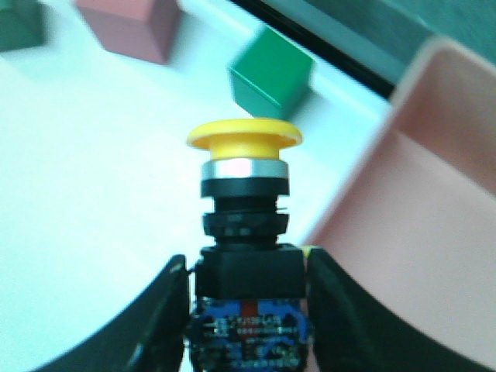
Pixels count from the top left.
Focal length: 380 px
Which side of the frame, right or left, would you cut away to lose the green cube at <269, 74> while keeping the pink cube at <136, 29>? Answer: right
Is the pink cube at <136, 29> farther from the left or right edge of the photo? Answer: right
